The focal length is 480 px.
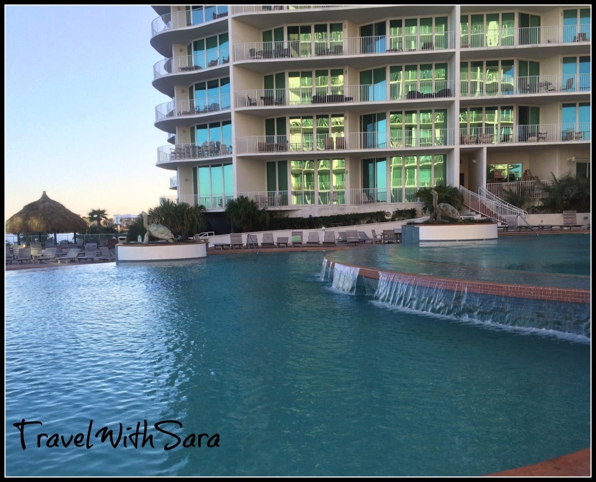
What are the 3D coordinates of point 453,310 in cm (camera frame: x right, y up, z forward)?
(248, -111, 776)

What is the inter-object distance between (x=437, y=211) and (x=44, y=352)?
15.7 m

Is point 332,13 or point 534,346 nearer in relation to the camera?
point 534,346

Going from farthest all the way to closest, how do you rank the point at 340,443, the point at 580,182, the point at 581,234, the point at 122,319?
the point at 580,182 > the point at 581,234 > the point at 122,319 > the point at 340,443

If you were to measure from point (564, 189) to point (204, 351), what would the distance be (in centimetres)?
2316

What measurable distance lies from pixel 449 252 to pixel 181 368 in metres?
9.87

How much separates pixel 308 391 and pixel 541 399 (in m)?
2.15

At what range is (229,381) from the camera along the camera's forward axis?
202 inches

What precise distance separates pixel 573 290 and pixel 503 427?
11.1 feet

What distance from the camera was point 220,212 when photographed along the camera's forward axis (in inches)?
1143

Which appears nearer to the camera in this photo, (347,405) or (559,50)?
(347,405)

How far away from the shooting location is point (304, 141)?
28250 millimetres

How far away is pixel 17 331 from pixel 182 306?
8.90 ft

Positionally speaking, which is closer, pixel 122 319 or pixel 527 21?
pixel 122 319

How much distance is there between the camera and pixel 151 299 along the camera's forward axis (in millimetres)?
10000

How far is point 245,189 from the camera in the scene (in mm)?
28172

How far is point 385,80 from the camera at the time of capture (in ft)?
90.3

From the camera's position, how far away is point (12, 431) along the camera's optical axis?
4090mm

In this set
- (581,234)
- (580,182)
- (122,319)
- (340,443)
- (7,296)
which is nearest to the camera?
(340,443)

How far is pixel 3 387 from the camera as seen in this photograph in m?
3.27

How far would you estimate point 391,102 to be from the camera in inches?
1032

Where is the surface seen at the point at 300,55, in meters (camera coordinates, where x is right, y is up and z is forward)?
(0.11, 10.44, 27.33)

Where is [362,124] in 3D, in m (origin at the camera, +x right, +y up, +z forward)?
(3.85, 6.90, 28.73)
